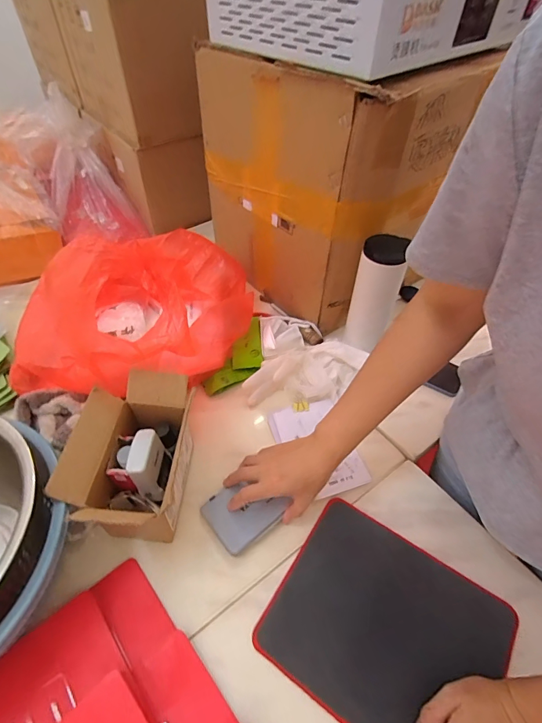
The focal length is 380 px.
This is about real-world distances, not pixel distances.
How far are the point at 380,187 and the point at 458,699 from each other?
0.596 meters

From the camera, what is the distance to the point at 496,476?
0.422m

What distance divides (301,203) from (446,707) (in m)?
0.641

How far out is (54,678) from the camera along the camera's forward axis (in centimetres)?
38.6

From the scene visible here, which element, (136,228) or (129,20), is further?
(136,228)

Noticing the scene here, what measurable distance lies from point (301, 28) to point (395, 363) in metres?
0.436

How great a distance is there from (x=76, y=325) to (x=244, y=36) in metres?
0.481

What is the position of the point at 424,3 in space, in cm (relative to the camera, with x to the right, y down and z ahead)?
(17.3, -40.4, 44.5)

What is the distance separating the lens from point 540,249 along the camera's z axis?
0.237m

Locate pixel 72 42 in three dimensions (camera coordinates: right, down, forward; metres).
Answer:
(-0.435, -0.694, 0.825)

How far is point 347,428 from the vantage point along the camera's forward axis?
1.434 feet

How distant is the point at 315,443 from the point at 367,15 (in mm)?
479

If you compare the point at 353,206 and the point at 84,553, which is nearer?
the point at 84,553

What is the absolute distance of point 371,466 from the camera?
0.568 m

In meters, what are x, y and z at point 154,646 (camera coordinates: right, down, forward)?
(-0.128, 0.311, 0.405)

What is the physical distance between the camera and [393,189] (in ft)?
1.821

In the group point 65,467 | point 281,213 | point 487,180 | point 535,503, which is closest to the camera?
point 487,180

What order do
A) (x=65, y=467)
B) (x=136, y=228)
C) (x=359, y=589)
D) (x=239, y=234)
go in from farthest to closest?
(x=136, y=228) > (x=239, y=234) > (x=359, y=589) > (x=65, y=467)

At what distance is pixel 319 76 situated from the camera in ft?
1.597

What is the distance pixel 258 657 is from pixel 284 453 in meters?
0.223

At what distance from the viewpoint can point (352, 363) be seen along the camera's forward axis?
0.656 metres

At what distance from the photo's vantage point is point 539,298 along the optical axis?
9.85 inches

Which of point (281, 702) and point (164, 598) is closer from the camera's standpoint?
point (281, 702)
